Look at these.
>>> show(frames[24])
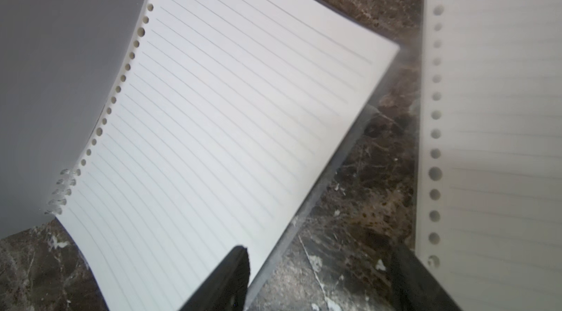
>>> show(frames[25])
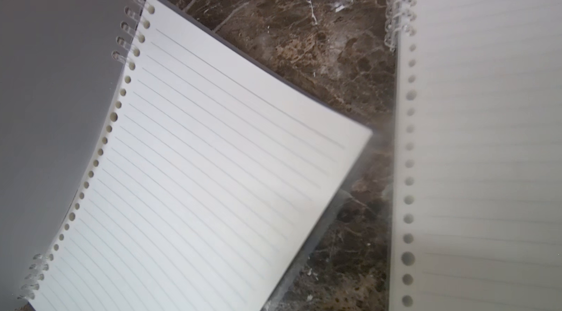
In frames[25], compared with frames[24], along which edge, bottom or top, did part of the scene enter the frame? top
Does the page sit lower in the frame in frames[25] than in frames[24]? yes
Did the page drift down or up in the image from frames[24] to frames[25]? down
